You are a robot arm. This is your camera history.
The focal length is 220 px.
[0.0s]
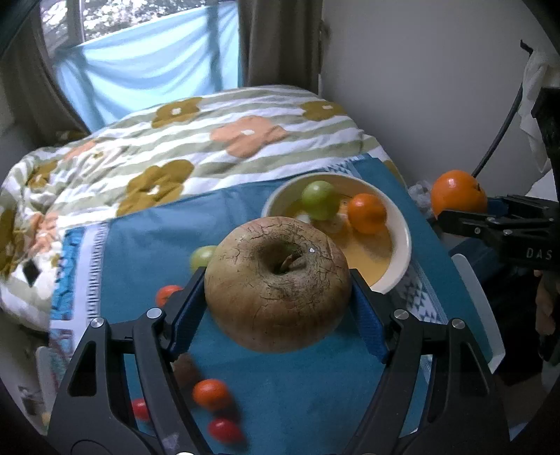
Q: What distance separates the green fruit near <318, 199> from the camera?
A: About 26.9 centimeters.
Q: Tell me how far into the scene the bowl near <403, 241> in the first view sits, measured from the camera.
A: About 25.5 centimeters.
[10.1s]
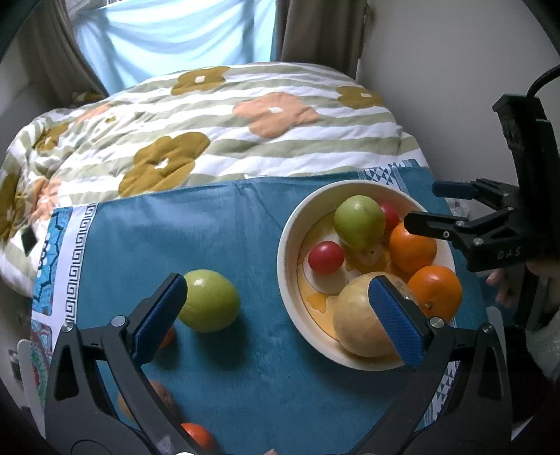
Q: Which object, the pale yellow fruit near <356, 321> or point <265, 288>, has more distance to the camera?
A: Point <265, 288>.
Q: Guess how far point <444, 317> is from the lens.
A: About 12.9 centimeters.
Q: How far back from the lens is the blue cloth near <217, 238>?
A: About 22.3 centimeters.
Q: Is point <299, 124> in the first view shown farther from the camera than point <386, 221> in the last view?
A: Yep.
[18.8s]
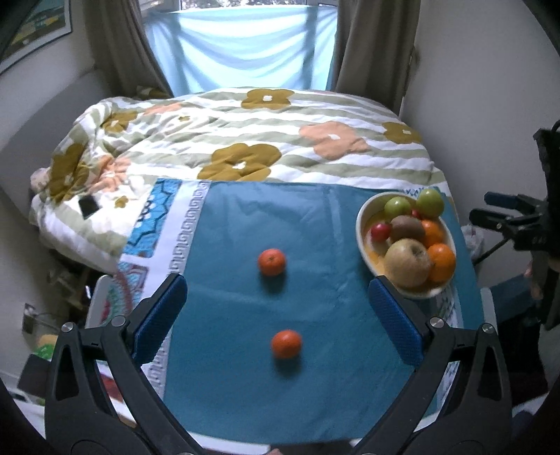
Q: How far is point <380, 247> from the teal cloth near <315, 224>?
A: About 11.7 centimeters.
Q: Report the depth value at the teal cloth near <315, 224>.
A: About 35.0 centimeters.
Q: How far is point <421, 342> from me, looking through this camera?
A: About 5.5 centimeters.
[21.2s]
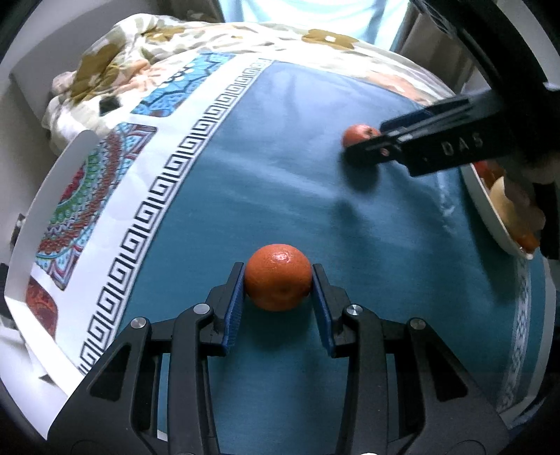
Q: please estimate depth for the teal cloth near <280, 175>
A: About 16.4 centimeters.
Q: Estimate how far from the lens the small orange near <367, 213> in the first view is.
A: About 25.6 centimeters.
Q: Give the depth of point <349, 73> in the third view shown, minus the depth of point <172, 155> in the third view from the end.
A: 57.6 centimeters.
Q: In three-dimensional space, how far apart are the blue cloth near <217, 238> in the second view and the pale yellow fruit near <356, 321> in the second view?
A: About 16.0 centimeters.
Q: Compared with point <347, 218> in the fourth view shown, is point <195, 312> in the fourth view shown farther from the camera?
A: Nope.
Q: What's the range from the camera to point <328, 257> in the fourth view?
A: About 13.7 centimeters.
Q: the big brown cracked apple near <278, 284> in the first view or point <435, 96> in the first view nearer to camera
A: The big brown cracked apple near <278, 284> in the first view.
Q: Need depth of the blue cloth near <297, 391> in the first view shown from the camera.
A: About 16.5 centimeters.
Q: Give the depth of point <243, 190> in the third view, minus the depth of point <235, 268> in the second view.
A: 19.0 centimeters.
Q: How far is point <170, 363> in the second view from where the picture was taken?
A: About 14.7 centimeters.
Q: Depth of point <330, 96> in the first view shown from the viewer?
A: About 119.8 centimeters.
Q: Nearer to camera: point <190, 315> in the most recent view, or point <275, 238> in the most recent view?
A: Point <190, 315> in the most recent view.
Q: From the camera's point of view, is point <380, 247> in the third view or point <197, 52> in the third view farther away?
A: Point <197, 52> in the third view.
